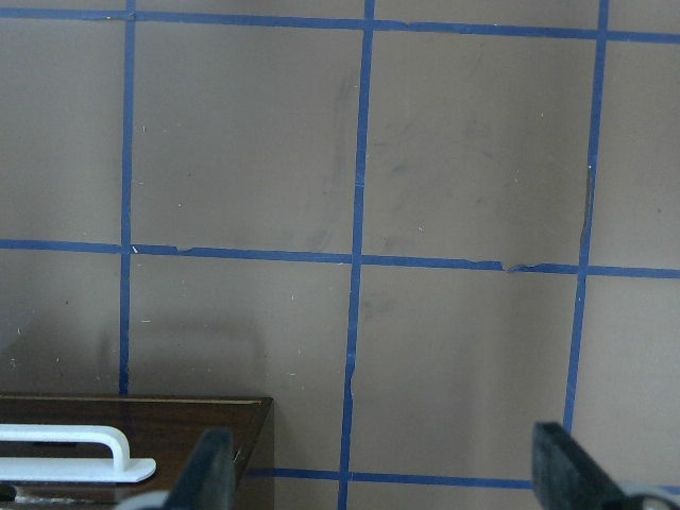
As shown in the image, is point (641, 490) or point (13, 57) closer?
point (13, 57)

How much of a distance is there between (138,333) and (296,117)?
285 millimetres

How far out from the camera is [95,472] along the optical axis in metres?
0.37

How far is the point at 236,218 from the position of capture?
20.40 inches

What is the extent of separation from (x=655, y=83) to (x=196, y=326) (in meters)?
0.54

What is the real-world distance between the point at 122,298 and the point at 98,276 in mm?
34

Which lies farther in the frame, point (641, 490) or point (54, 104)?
point (641, 490)

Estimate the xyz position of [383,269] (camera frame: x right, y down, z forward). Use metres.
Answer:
(0.044, 0.013, 0.522)

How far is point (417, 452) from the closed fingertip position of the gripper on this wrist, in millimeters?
416

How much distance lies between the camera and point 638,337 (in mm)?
525

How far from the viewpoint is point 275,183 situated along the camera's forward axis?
514mm

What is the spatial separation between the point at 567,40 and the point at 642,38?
7.5 centimetres

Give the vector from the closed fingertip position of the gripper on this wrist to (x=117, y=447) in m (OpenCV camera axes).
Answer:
(-0.179, 0.084, 0.206)

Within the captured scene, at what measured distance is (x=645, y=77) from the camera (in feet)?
1.64

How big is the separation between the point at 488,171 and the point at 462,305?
0.14 metres

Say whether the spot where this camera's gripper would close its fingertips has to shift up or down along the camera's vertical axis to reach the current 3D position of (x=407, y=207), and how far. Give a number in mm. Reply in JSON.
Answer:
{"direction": "up", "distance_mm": 109}

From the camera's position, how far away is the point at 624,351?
0.53m

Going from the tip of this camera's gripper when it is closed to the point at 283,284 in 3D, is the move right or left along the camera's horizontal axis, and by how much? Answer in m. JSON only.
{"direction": "left", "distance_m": 0.074}

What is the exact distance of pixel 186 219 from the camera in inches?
20.43

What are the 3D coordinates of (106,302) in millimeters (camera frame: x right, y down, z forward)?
(-251, 49, 528)

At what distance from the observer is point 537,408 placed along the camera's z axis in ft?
1.75

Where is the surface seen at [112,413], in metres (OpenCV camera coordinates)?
(-0.229, 0.157, 0.492)

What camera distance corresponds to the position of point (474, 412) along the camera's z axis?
0.54 m

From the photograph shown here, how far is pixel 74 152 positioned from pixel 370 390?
400 mm
